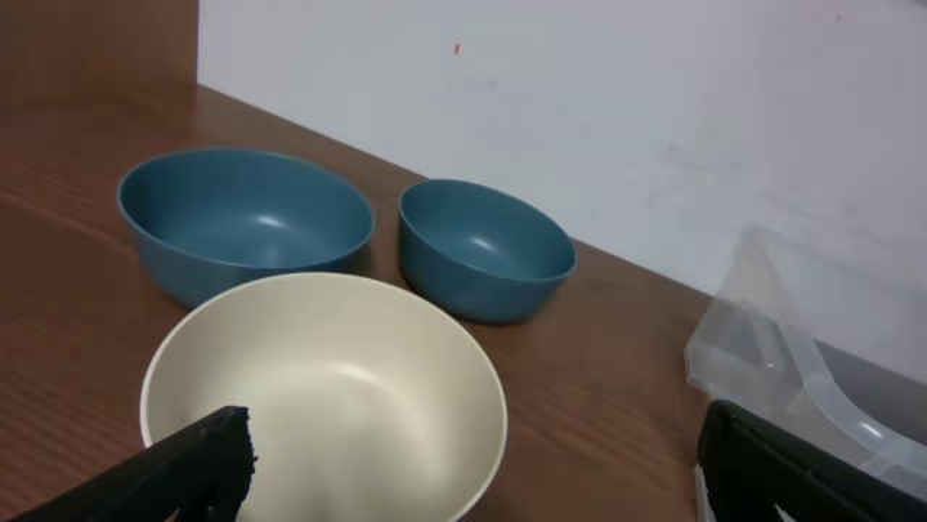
1. How far should the end effector advance along its axis to be level with the dark blue bowl at (242,216)?
0.307 m forward.
2. The dark blue bowl at (242,216) is on the left or the right of the end effector?
Left, I think.
